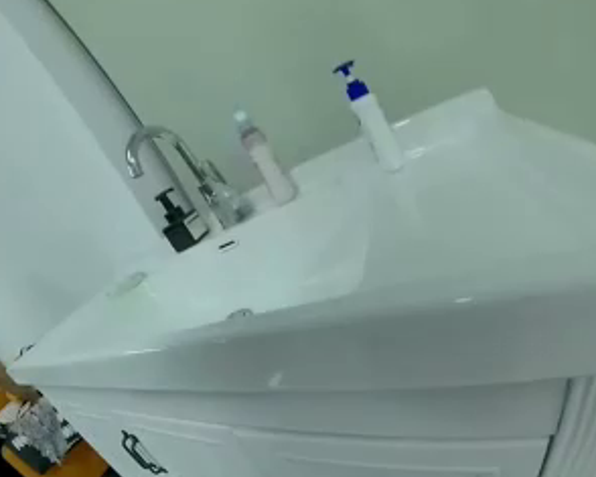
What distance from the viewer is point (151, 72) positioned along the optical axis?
30.34 inches

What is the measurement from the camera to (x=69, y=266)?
0.947m

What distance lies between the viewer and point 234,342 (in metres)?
0.177

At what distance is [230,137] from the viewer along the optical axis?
81.5 centimetres

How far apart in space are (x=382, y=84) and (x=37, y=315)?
178.9 cm

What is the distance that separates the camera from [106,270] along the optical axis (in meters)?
0.897

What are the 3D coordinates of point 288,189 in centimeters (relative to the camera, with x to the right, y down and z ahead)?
(-1.4, -8.4, 56.4)

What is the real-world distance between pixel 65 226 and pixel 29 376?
63.1cm

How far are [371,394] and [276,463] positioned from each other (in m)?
0.176

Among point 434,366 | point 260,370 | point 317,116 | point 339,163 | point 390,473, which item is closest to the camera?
point 434,366

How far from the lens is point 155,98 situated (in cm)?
80.2

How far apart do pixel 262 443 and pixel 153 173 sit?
2.599ft

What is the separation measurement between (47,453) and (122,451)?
568 mm

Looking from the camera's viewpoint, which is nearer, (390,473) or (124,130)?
(390,473)

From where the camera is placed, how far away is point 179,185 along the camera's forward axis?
0.902 meters

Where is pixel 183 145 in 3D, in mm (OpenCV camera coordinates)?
(-208, -191, 586)

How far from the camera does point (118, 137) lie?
30.45 inches

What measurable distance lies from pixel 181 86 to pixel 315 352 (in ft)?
2.708

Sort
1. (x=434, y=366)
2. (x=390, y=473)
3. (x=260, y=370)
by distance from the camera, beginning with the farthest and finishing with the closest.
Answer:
(x=390, y=473) → (x=260, y=370) → (x=434, y=366)

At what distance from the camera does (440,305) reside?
0.137 meters

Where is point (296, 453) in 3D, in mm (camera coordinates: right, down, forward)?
(14, 209, 269)

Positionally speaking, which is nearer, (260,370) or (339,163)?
(260,370)
